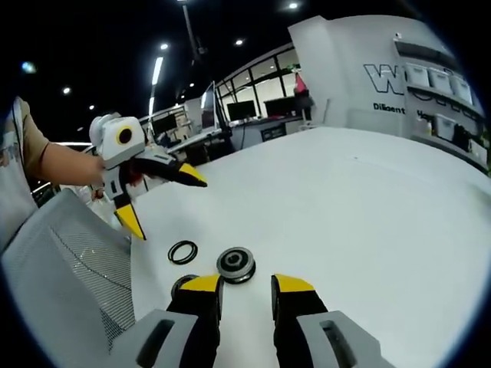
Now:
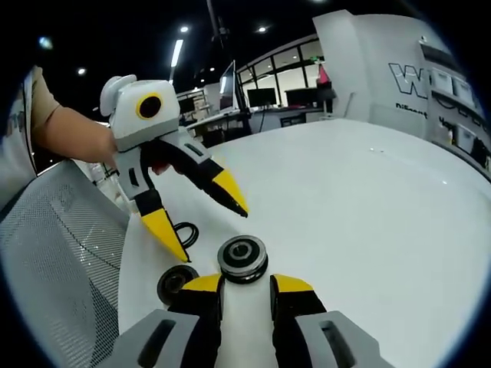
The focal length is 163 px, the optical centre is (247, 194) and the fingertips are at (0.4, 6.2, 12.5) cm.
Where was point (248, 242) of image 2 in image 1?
[239, 252]
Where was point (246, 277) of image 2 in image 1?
[240, 278]
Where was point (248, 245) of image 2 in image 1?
[239, 255]
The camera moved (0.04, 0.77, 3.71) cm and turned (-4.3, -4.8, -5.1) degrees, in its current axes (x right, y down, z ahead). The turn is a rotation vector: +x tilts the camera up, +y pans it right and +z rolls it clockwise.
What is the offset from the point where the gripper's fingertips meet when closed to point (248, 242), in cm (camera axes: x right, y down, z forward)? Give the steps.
In image 1: (239, 252)
Lens distortion: small
Without the rotation = (239, 252) rotated by (4.3, 4.8, 5.1) degrees = (248, 238)
Parallax in y = 238 - 242 = -4 px, too small to triangulate
Depth by eye: about 13.7 cm
Right of the camera: about 0.1 cm
Down from the camera: about 4.2 cm
Offset = (right, down, depth) - fingertips = (0.1, 4.2, 13.7) - (0.4, 6.2, 12.5) = (-0.3, -2.0, 1.2) cm
Between the fingers? no
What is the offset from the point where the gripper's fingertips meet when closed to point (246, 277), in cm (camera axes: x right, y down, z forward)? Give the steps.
In image 1: (240, 278)
Lens distortion: too large to triangulate
Depth by eye: about 11.7 cm
Right of the camera: about -0.1 cm
Down from the camera: about 6.6 cm
Offset = (right, down, depth) - fingertips = (-0.1, 6.6, 11.7) - (0.4, 6.2, 12.5) = (-0.5, 0.4, -0.8) cm
Between the fingers? yes
